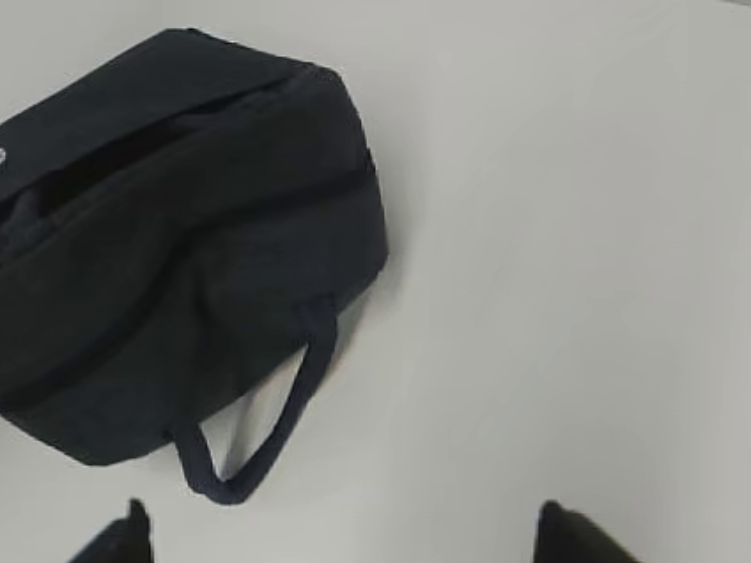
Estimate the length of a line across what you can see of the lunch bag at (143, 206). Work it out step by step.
Actual size ≈ 22.6 cm
Endpoints: (15, 424), (240, 45)
Size in the image = √((240 − 15)² + (424 − 45)²) = 441 px
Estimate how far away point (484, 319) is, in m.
0.534
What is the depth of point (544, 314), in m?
0.535
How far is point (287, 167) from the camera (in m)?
0.393
